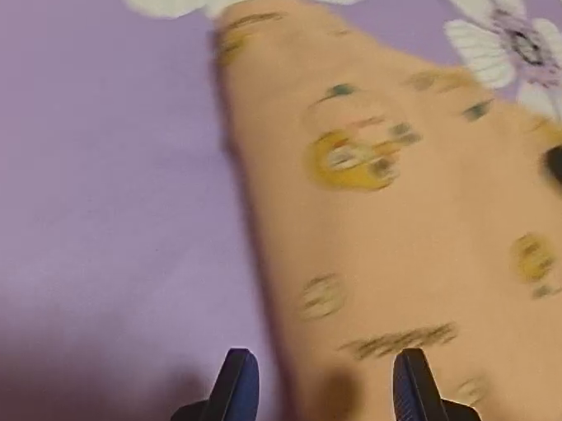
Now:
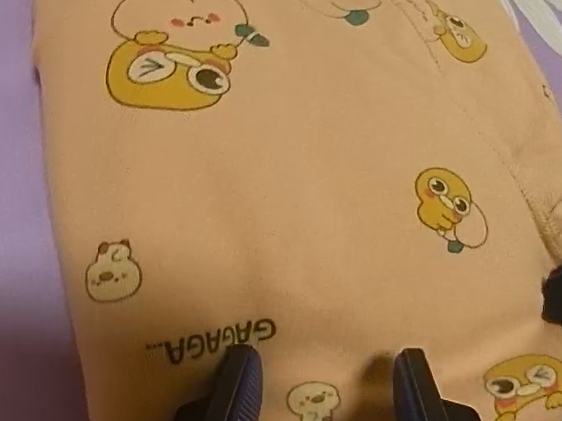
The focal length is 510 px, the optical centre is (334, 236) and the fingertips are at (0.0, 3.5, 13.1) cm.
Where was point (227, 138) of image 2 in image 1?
[396, 210]
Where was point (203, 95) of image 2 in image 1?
[380, 179]
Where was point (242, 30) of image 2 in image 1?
[400, 129]
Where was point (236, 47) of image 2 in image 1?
[398, 143]
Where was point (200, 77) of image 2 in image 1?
[377, 165]
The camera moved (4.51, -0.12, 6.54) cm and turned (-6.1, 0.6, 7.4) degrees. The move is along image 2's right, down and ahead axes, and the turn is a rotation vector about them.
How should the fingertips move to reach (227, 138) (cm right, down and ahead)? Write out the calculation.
In image 1: (396, 210)
Lens distortion: small
Corrected for the turn = (396, 210) rotated by (6.1, -0.6, -7.4) degrees = (384, 148)
Disparity in x = 384 - 227 = 157 px
Pixels from centre = 384 - 334 = 50 px
Depth = (focal length · move right - pixels from centre · move ahead) / disparity = (510 · 4.51 - 50 · 6.54) / 157 = (2300.1 - 327) / 157 = 1973.1 / 157 = 12.6 cm
Right of the camera = (x - centre x) · depth / focal length = (227 - 334) · 12.6 / 510 = -2.6 cm
Down from the camera = (y - centre y) · depth / focal length = (138 - 236) · 12.6 / 510 = -2.4 cm
From the fingertips = (right, down, depth) - fingertips = (-2.6, -2.4, 12.6) - (0.0, 3.5, 13.1) = (-2.6, -5.9, -0.5) cm
If I closed now, would that point be between the fingertips? no
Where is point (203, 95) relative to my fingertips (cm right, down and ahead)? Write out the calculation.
In image 1: (380, 179)
Lens distortion: small
Corrected for the turn = (380, 179) rotated by (6.1, -0.6, -7.4) degrees = (364, 118)
Disparity in x = 364 - 203 = 161 px
Pixels from centre = 364 - 334 = 30 px
Depth = (focal length · move right - pixels from centre · move ahead) / disparity = (510 · 4.51 - 30 · 6.54) / 161 = (2300.1 - 196.2) / 161 = 2103.9 / 161 = 13.1 cm
Right of the camera ≈ -3.5 cm
Down from the camera ≈ -3.8 cm
From the fingertips = (right, down, depth) - fingertips = (-3.5, -3.8, 13.1) - (0.0, 3.5, 13.1) = (-3.5, -7.3, 0.0) cm
If I closed now, would that point be between the fingertips? no
